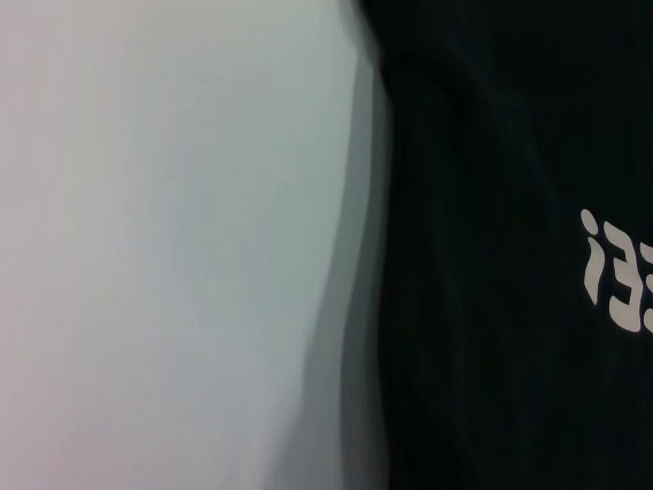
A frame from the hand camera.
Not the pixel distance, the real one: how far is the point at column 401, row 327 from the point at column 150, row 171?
The distance is about 9.1 cm.
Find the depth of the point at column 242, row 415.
17.6 cm, roughly.
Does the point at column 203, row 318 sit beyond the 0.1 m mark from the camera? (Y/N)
Y
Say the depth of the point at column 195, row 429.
About 16.6 cm from the camera.
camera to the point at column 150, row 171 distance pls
17.4 cm or so.
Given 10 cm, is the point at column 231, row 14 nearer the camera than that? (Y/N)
N
